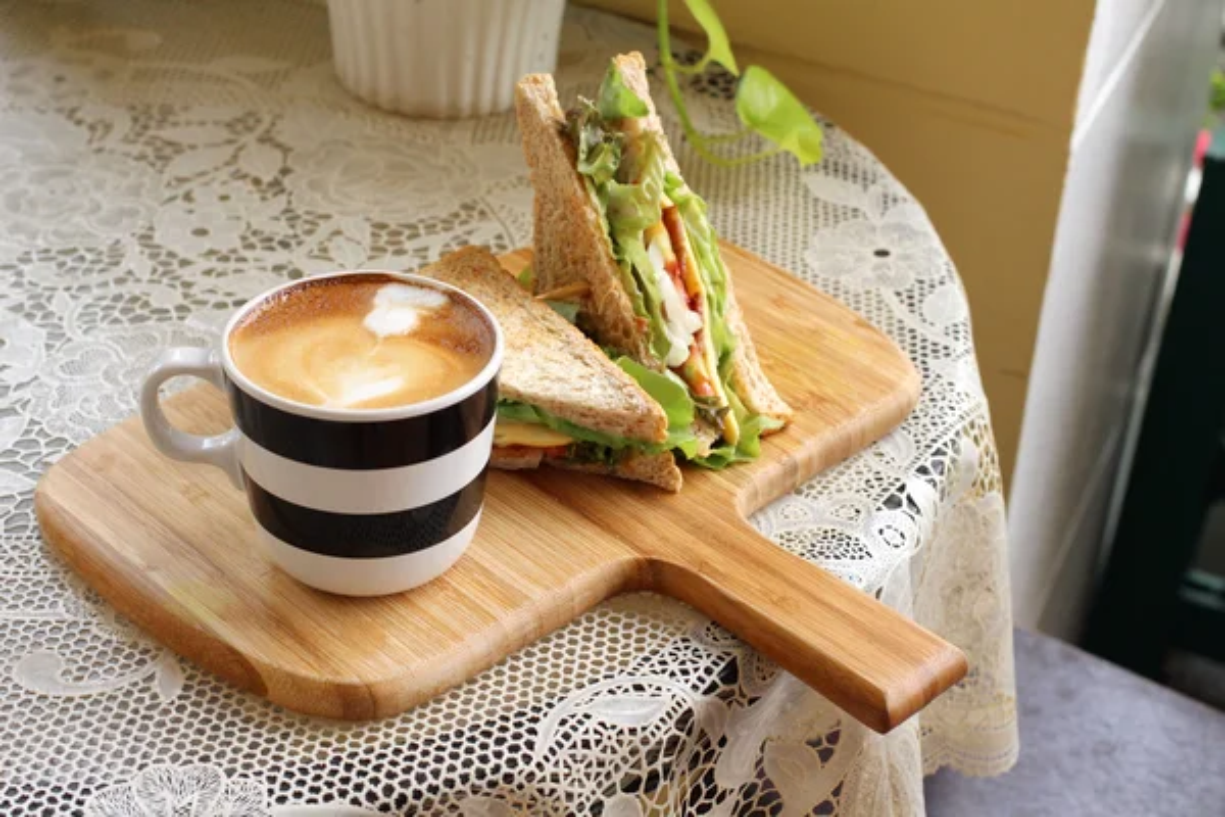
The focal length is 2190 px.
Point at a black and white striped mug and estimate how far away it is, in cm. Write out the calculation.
Pixel: (346, 464)
Endpoints: (141, 403), (480, 505)
Size in pixels = sqrt((480 - 141)^2 + (505 - 403)^2) = 354 px
Actual size ≈ 10.1 cm
Depth = focal length * actual size / size in pixels = 2190 * 10.1 / 354 = 62.5 cm
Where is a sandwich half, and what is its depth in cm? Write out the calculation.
Pixel: (642, 258)
Endpoints: (544, 74), (748, 458)
Size in pixels = sqrt((748 - 544)^2 + (458 - 74)^2) = 435 px
Actual size ≈ 14.3 cm
Depth = focal length * actual size / size in pixels = 2190 * 14.3 / 435 = 72.0 cm
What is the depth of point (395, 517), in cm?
62.6
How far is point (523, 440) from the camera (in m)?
0.68
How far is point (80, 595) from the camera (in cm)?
65.5
